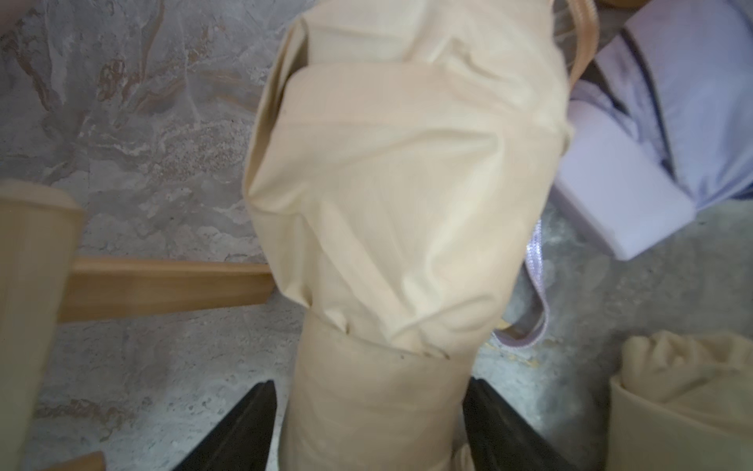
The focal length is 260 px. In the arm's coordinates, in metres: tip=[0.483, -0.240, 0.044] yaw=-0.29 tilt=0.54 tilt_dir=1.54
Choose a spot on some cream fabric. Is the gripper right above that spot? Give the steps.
Cream fabric: at (681, 422)
Going straight down, the gripper lands at: (378, 361)
Offset right in the picture ≈ 0.092 m
Offset up in the picture ≈ 0.000 m
Picture right, in the arm's axes = (cos(yaw), sin(yaw)) = (cos(-0.29), sin(-0.29)) = (0.958, -0.286)
Picture up, in the arm's axes = (-sin(yaw), cos(yaw)) = (0.286, 0.958)
Move = offset right * picture right + offset up * picture up = 0.092 * (0.958, -0.286) + 0.000 * (0.286, 0.958) = (0.088, -0.026) m
New position = tip + move = (0.483, -0.240) + (0.088, -0.026) = (0.571, -0.266) m
Length of the move = sqrt(0.088^2 + (-0.026)^2) = 0.092 m
Lined up (within 0.02 m)? 0.092 >= 0.02, so no
